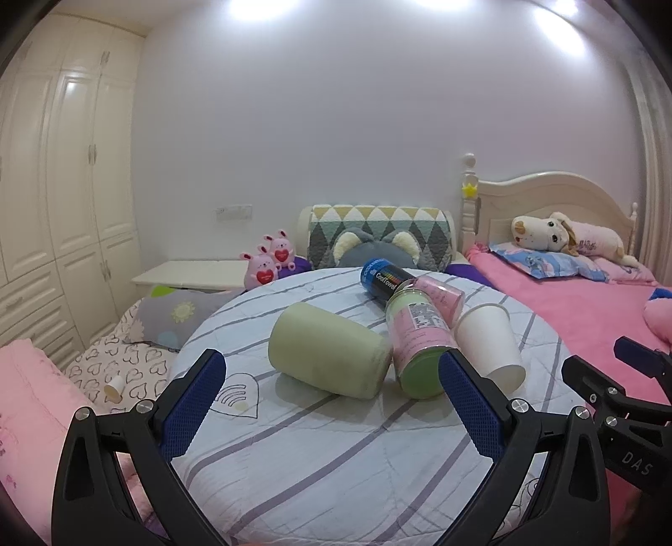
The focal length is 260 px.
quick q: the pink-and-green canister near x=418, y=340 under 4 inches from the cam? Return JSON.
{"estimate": false}
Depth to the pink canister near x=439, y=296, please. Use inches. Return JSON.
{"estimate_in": 12.8}
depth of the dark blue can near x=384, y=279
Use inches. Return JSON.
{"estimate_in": 15.2}
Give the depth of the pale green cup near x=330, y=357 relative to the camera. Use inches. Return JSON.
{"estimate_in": 8.4}
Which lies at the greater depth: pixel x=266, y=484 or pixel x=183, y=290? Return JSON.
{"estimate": "pixel x=183, y=290"}
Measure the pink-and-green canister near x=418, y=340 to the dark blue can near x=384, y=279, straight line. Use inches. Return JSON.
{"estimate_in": 7.0}
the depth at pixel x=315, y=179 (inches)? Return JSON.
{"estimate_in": 49.9}
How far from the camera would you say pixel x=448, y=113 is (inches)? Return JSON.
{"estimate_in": 40.3}
